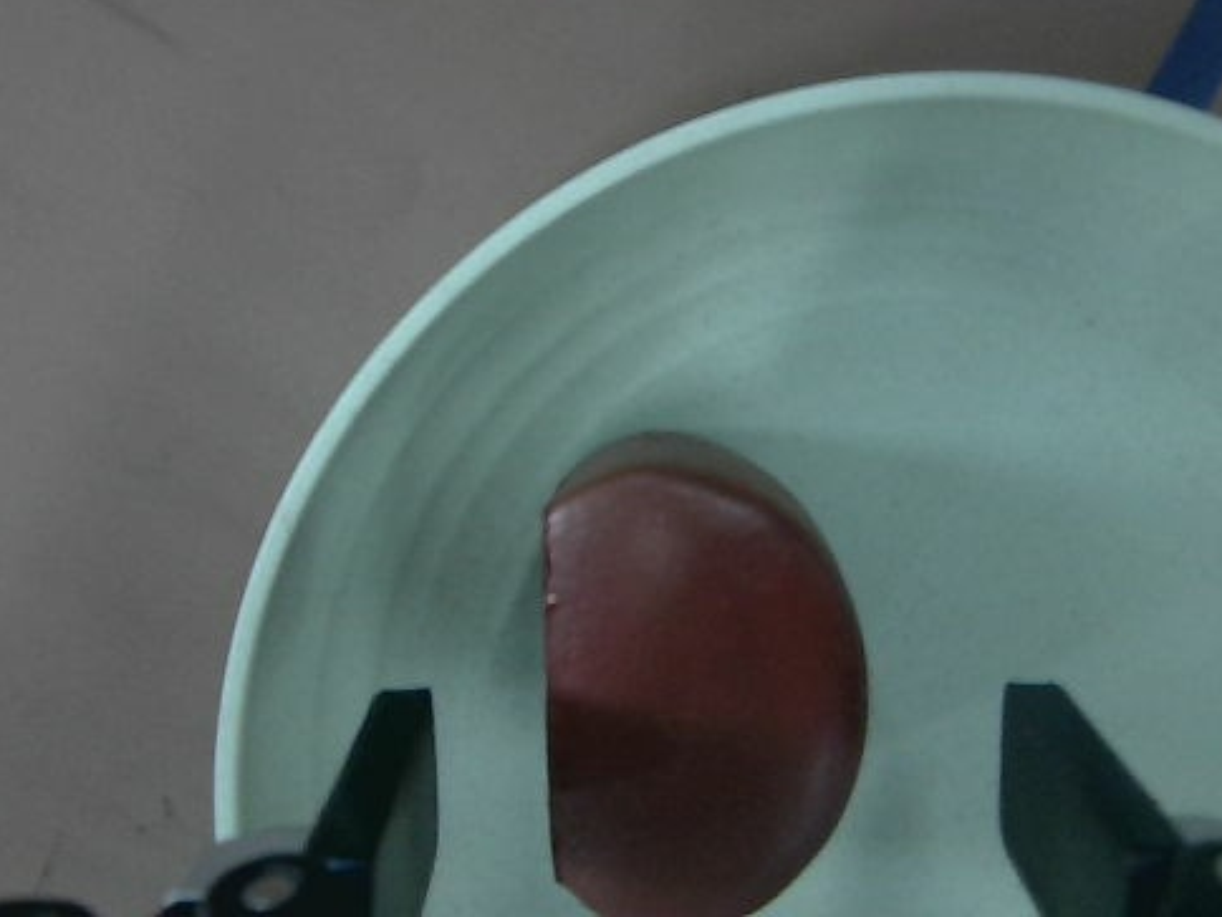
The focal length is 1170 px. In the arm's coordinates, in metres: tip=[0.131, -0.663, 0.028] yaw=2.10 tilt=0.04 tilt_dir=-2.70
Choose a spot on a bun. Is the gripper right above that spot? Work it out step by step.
Bun: pixel (708, 688)
Going straight down, the gripper lands at: (713, 734)
Offset right in the image ≈ -0.002 m
Offset up in the image ≈ 0.009 m
Image right, in the arm's axes = (cos(yaw), sin(yaw)) = (cos(2.10), sin(2.10)) = (-0.505, 0.863)
Image up, in the arm's axes = (-sin(yaw), cos(yaw)) = (-0.863, -0.505)
Move = offset right × image right + offset up × image up = -0.002 × (-0.505, 0.863) + 0.009 × (-0.863, -0.505) = (-0.007, -0.006) m
New position = tip + move = (0.131, -0.663) + (-0.007, -0.006) = (0.124, -0.669) m
Distance to move = √((-0.007)² + (-0.006)²) = 0.009 m
Lined up (within 0.02 m)? 0.009 < 0.02, so yes
